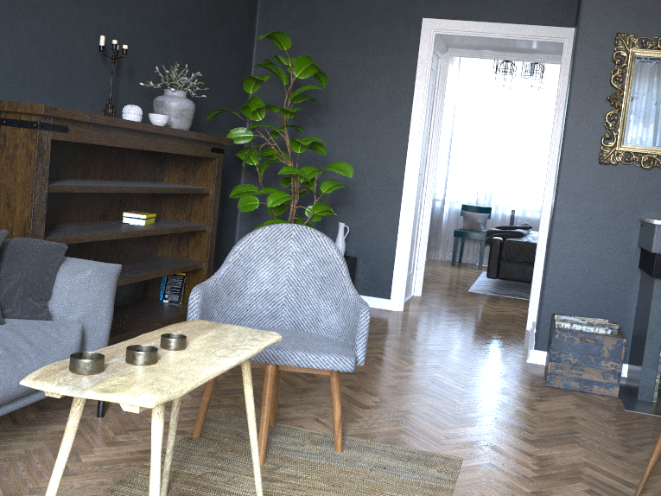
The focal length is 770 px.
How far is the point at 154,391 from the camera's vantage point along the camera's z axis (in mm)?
1590

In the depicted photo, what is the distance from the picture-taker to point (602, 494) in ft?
8.79

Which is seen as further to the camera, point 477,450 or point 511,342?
point 511,342

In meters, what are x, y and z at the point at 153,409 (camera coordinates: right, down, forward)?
(-0.38, 0.35, 1.67)

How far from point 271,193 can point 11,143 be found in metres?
2.13

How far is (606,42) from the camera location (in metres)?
4.46

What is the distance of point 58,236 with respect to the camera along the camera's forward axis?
3476 mm

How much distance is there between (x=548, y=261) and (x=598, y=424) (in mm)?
1347

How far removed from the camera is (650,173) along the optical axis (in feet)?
14.6

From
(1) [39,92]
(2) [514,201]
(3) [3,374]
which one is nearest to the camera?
(3) [3,374]

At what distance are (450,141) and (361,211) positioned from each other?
182 inches

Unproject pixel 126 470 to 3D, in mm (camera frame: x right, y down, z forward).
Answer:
(-659, 720, 2521)

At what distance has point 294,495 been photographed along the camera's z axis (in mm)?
2437

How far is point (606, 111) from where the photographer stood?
4.49 metres

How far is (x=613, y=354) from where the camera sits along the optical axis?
4.01 m

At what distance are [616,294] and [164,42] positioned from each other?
3.20 m

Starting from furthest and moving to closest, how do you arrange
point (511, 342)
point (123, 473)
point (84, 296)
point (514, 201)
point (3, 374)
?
point (514, 201)
point (511, 342)
point (84, 296)
point (123, 473)
point (3, 374)

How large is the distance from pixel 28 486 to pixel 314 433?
1.08 meters

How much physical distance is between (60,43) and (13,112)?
0.86 m

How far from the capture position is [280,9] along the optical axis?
6.17 meters

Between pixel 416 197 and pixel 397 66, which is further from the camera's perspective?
pixel 416 197

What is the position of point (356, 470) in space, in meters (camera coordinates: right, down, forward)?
(0.09, 0.78, 2.69)

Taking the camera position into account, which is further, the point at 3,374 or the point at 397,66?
the point at 397,66
